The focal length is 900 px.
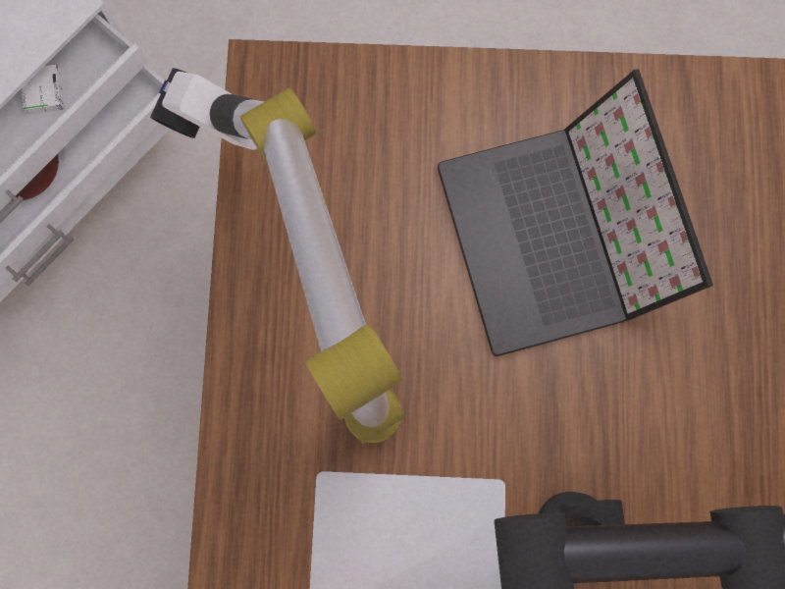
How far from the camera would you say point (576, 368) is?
1337 mm

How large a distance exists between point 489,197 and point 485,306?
0.555 ft

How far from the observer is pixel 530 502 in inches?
51.23

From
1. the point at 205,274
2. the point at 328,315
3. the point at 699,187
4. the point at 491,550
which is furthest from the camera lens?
the point at 205,274

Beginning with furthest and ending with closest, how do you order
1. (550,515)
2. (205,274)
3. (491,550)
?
(205,274)
(491,550)
(550,515)

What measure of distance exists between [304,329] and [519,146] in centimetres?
43.4

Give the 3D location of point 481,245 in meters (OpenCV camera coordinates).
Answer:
(0.134, -0.074, 1.359)

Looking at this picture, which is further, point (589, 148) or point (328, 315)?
point (589, 148)

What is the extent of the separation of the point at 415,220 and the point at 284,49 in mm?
349

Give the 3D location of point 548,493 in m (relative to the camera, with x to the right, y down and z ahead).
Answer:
(0.226, 0.289, 1.304)

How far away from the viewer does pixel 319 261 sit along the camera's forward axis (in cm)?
89.6

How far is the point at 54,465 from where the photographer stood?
203.6 centimetres

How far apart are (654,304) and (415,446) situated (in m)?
0.40

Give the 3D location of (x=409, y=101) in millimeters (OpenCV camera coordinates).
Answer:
(27, -304, 1414)

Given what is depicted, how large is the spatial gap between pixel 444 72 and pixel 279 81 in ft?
0.86

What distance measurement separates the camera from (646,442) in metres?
1.32

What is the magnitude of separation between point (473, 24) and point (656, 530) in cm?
154.6

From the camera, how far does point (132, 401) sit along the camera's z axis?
6.768 feet

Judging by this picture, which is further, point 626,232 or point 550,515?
point 626,232

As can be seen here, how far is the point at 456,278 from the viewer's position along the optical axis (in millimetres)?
1362

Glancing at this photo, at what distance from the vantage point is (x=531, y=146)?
1388 mm

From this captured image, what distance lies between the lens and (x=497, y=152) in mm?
1386
